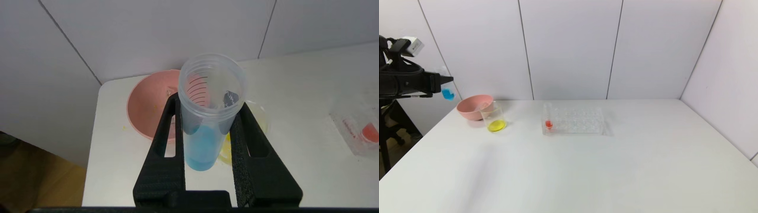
> What distance separates the tube at [204, 138] from the camera (centimetres)?
11
> what depth is the surface at [126, 81] at
Report lengths in centimetres.
47
> Need depth of the surface at [369, 100] from the camera. Report lengths in centimetres.
34
> For this photo, is the surface at [34, 79] or the surface at [79, 175] closer to the camera?
surface at [34, 79]
> Give the depth of the surface at [233, 55] relative to the camera. Report lengths in centimetres.
46
> Measure how far the tube at [204, 138] and the surface at [126, 81] are from each other. Report lengths in centimetres.
40
> What distance is there between the surface at [34, 79] and the surface at [341, 42] (centimetres)?
74
